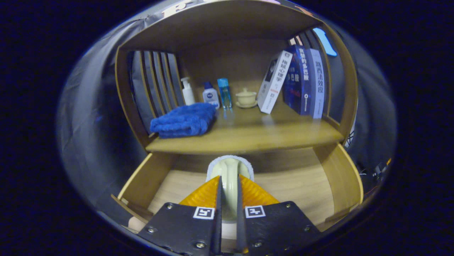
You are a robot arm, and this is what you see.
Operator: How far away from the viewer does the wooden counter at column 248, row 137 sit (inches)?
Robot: 10.1 inches.
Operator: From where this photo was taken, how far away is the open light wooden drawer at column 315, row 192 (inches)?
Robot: 7.6 inches.
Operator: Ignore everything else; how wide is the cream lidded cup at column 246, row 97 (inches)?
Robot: 2.9 inches.
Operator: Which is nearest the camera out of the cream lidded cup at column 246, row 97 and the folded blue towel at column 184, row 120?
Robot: The folded blue towel.
